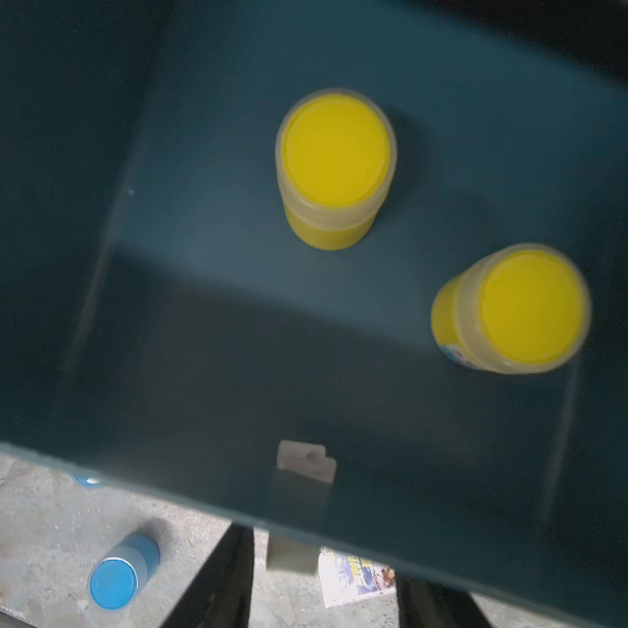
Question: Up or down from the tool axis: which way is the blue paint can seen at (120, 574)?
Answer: You'd move down.

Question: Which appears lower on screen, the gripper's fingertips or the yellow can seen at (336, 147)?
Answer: In the image, the gripper's fingertips appear lower than the yellow can seen at (336, 147).

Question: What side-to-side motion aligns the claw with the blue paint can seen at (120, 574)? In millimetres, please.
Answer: Approximately 141 millimetres to the left.

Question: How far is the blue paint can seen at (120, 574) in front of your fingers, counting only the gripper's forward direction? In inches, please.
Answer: 3.2 inches.

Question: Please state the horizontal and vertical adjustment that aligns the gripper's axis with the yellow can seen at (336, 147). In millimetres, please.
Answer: It's 2 millimetres to the right and 86 millimetres up.

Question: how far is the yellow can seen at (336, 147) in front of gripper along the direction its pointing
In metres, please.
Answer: 0.050 metres forward.

